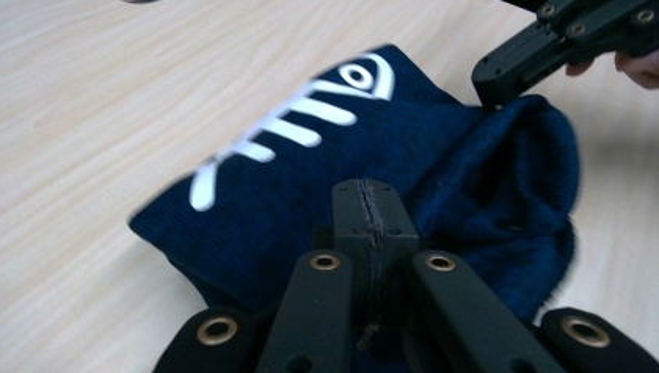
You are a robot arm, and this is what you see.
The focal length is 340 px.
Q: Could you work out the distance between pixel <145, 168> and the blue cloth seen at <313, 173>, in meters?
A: 0.130
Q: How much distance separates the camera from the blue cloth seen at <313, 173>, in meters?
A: 0.147
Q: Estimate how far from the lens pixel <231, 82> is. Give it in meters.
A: 0.268
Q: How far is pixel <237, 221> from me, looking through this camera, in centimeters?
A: 13.2
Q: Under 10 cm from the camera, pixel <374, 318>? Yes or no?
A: Yes.
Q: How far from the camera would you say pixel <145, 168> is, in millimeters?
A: 216
